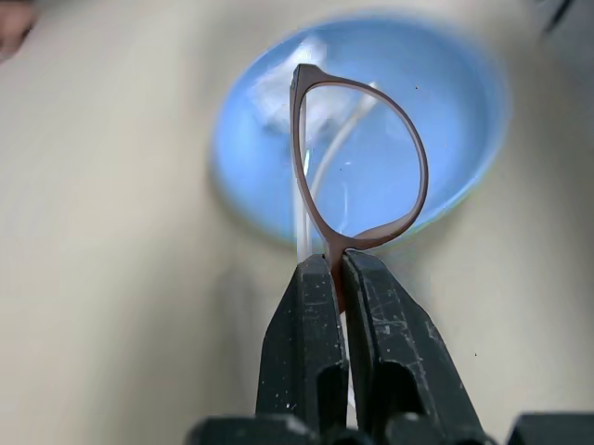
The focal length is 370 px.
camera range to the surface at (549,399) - 167mm.
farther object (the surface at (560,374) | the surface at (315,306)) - The surface at (560,374).
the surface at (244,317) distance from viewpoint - 208mm.
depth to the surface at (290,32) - 322mm.
